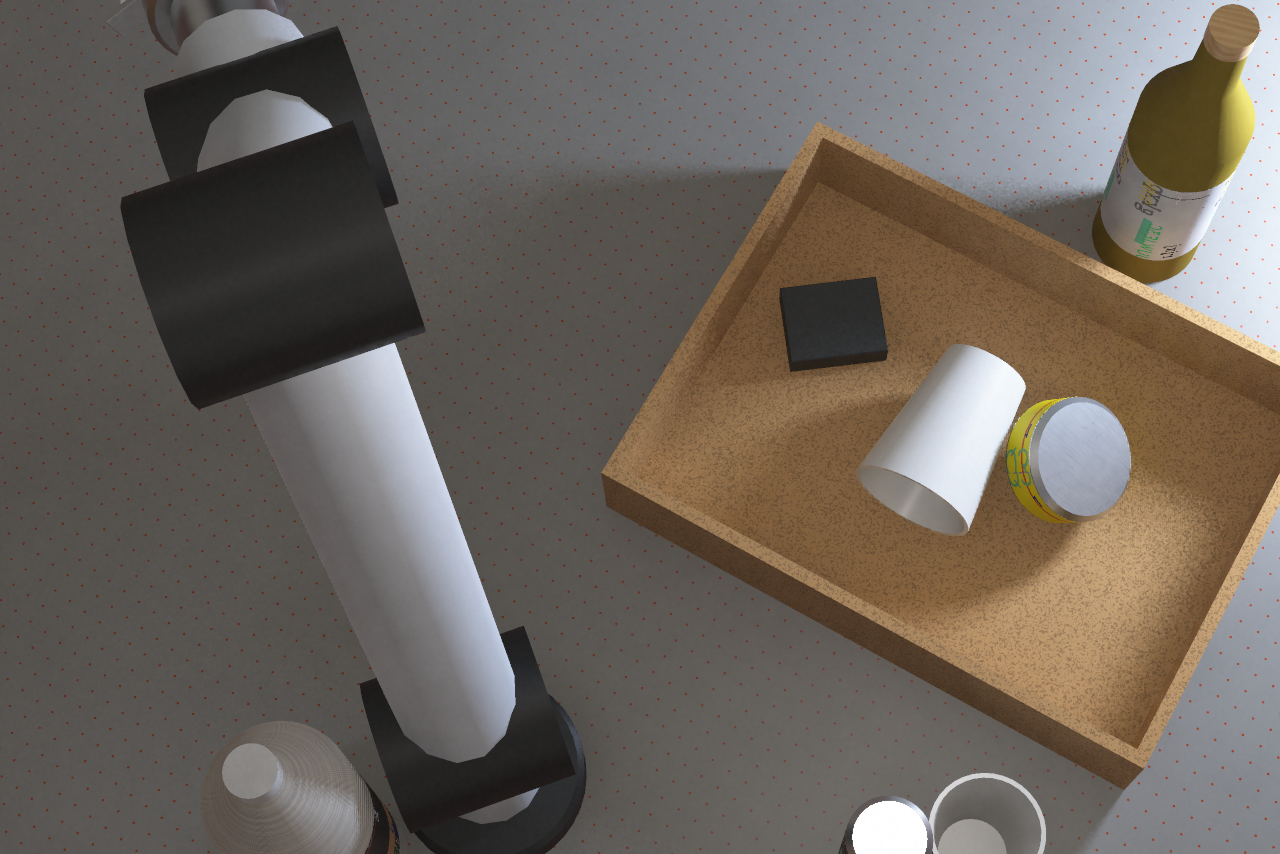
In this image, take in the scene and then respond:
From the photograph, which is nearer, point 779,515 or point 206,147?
point 206,147

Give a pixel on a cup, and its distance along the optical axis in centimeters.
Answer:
(945, 441), 149.1 centimeters

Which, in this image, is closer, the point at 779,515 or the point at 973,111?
the point at 779,515

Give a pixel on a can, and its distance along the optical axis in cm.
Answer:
(1068, 460), 151.0 cm

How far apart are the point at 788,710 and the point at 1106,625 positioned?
22.5cm

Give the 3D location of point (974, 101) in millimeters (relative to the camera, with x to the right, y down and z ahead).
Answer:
(248, -242, 1668)

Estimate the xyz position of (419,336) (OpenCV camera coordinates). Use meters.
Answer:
(-0.159, -0.065, 1.620)

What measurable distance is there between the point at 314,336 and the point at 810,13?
2.756 ft

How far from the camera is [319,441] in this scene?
3.372 feet

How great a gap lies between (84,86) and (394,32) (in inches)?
9.34

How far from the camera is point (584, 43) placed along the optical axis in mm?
1695

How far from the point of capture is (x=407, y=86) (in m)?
1.688

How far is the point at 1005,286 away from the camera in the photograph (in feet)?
5.297

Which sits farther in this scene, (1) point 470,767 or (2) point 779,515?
(2) point 779,515

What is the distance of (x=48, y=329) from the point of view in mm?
1631

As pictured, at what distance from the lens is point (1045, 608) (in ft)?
5.033

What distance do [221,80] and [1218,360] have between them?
0.750 meters

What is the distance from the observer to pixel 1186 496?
5.110 ft

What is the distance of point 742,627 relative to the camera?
5.052ft
